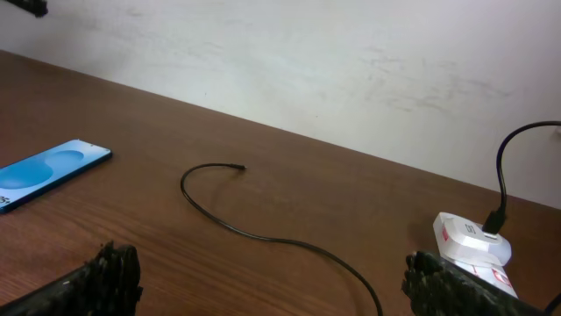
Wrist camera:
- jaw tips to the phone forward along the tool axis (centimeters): 24.1
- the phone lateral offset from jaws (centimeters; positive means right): -31.4
